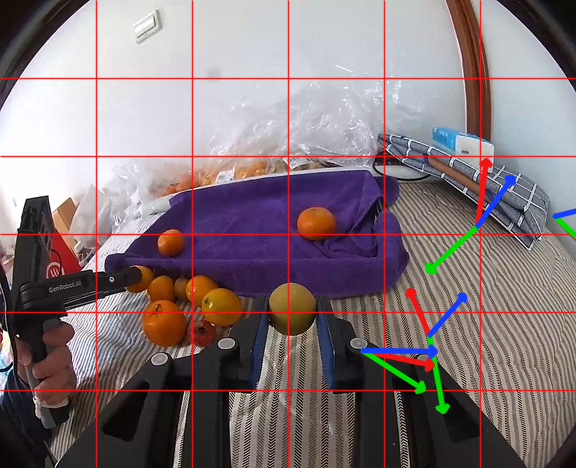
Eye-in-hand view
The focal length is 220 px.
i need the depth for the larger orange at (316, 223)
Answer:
Roughly 9.0in.
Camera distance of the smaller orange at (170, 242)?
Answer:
Roughly 10.6in.
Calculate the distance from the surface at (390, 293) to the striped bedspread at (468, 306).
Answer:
Roughly 3.0in.
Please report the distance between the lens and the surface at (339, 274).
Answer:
Roughly 6.6in.
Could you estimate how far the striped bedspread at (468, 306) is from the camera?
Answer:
Roughly 5.5in.
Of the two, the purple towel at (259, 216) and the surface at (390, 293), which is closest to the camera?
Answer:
The surface at (390, 293).
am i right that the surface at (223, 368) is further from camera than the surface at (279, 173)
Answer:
No.
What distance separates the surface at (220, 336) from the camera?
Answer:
Roughly 6.7in.
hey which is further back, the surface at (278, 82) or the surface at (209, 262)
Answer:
The surface at (278, 82).
